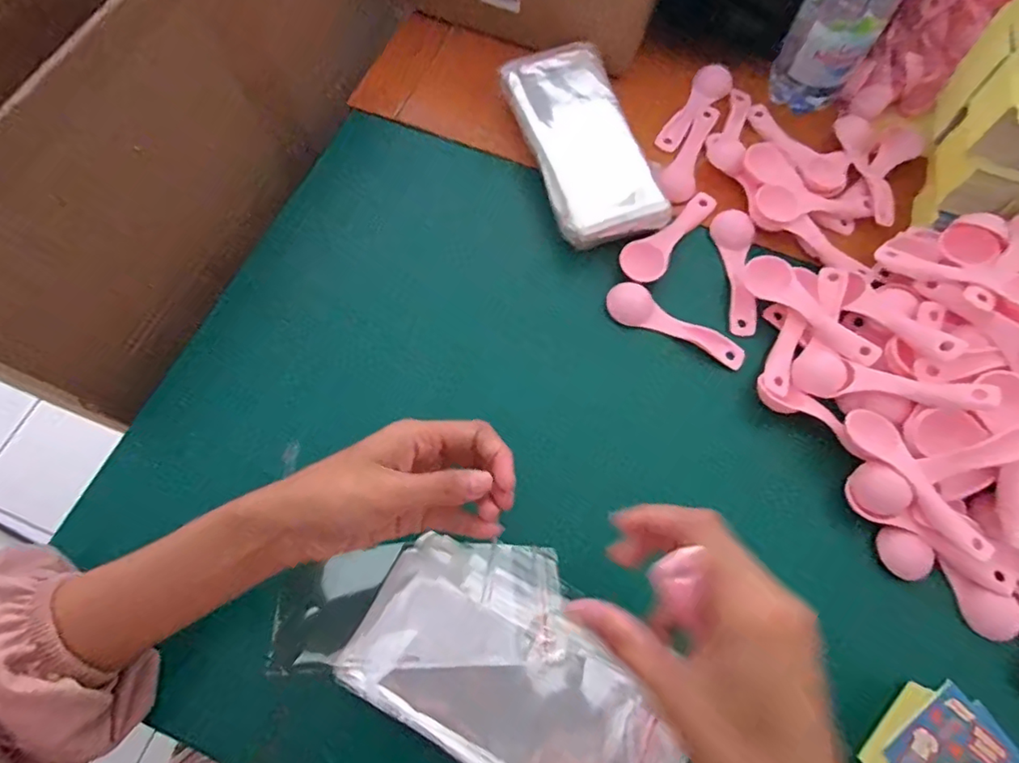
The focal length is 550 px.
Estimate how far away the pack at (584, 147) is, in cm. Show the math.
Edges: (546, 51), (623, 238)
Actual size across the line of sight ≈ 17.3 cm
Apparent size = √((623 − 546)² + (238 − 51)²) = 202 px
Distance = focal length × actual size ÷ apparent size = 550 × 17.3 ÷ 202 = 47.1 cm
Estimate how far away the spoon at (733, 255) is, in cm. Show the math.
Edges: (727, 210), (752, 335)
Actual size across the line of sight ≈ 10.6 cm
Apparent size = √((752 − 727)² + (335 − 210)²) = 127 px
Distance = focal length × actual size ÷ apparent size = 550 × 10.6 ÷ 127 = 45.9 cm
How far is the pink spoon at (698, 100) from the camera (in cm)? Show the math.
Edges: (726, 68), (655, 145)
Actual size across the line of sight ≈ 9.7 cm
Apparent size = √((726 − 655)² + (145 − 68)²) = 105 px
Distance = focal length × actual size ÷ apparent size = 550 × 9.7 ÷ 105 = 50.8 cm
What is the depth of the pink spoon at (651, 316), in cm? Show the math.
Edges: (605, 296), (744, 354)
Actual size across the line of sight ≈ 11.9 cm
Apparent size = √((744 − 605)² + (354 − 296)²) = 151 px
Distance = focal length × actual size ÷ apparent size = 550 × 11.9 ÷ 151 = 43.3 cm
